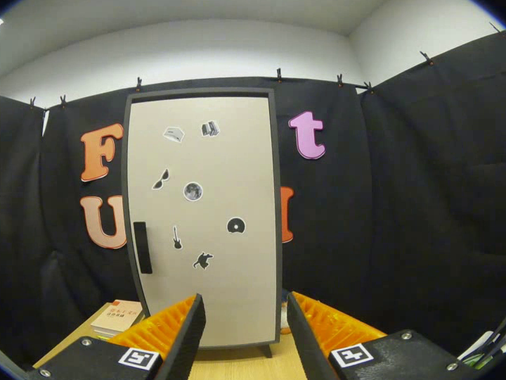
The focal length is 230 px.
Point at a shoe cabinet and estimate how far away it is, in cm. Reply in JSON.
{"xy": [203, 217], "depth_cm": 53.5}
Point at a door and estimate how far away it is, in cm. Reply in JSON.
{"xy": [216, 171], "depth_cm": 53.3}
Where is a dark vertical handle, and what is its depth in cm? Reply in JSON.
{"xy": [143, 247], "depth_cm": 50.0}
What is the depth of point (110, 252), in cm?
99.8
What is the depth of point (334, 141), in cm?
111.0
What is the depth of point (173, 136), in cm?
51.5
